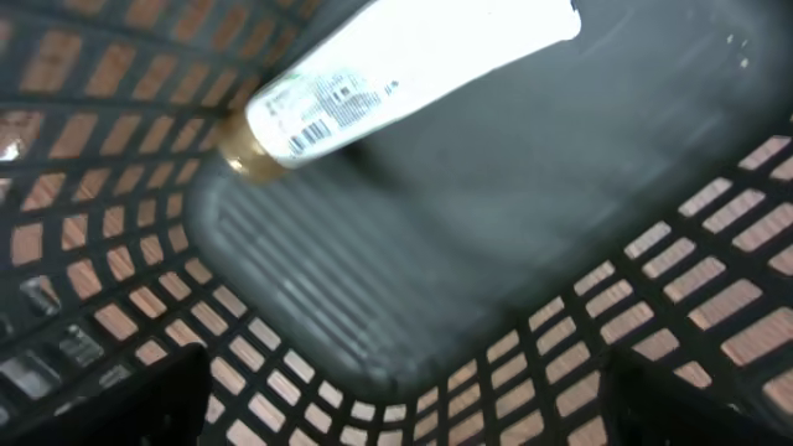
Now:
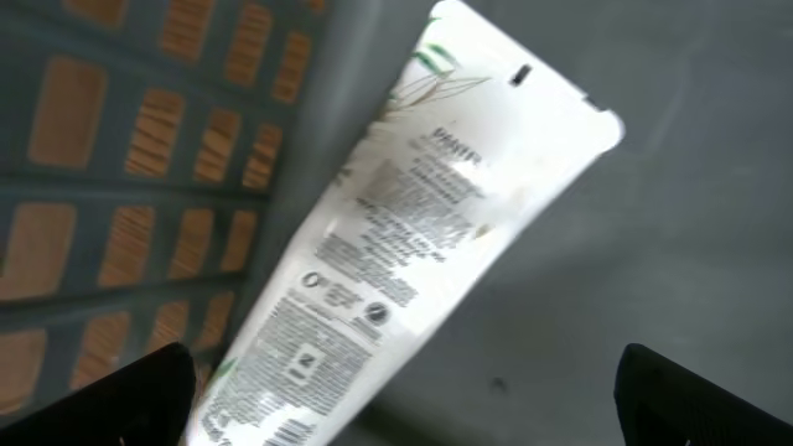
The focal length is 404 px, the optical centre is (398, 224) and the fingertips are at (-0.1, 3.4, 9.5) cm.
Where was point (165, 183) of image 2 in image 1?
out of view
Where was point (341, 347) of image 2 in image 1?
[367, 92]
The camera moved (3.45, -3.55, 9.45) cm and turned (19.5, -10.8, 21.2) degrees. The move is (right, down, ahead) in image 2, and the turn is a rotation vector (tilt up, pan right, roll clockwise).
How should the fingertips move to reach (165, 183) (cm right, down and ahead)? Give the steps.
In image 1: out of view, so can't triangulate
Depth ≈ 13.1 cm
Right of the camera = (x - centre x) · depth / focal length = (165 - 398) · 13.1 / 404 = -7.6 cm
Down from the camera = (y - centre y) · depth / focal length = (183 - 224) · 13.1 / 404 = -1.3 cm
Offset = (right, down, depth) - fingertips = (-7.6, -1.3, 13.1) - (-0.1, 3.4, 9.5) = (-7.5, -4.7, 3.6) cm
Between the fingers? no
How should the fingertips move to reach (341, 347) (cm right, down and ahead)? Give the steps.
In image 1: (367, 92)
Lens distortion: small
Without the rotation = (367, 92) rotated by (-19.5, 10.8, -21.2) degrees = (423, 237)
Disparity in y = 237 - 347 = -110 px
Pixels from centre = 237 - 224 = 13 px
Depth = (focal length · move down - pixels from centre · move ahead) / disparity = (404 · (-3.55) - 13 · 9.45) / (-110) = (-1434.2 - 122.85) / (-110) = -1557.05 / (-110) = 14.2 cm
Right of the camera = (x - centre x) · depth / focal length = (341 - 398) · 14.2 / 404 = -2.0 cm
Down from the camera = (y - centre y) · depth / focal length = (347 - 224) · 14.2 / 404 = 4.3 cm
Offset = (right, down, depth) - fingertips = (-2.0, 4.3, 14.2) - (-0.1, 3.4, 9.5) = (-1.9, 0.9, 4.7) cm
Between the fingers? no
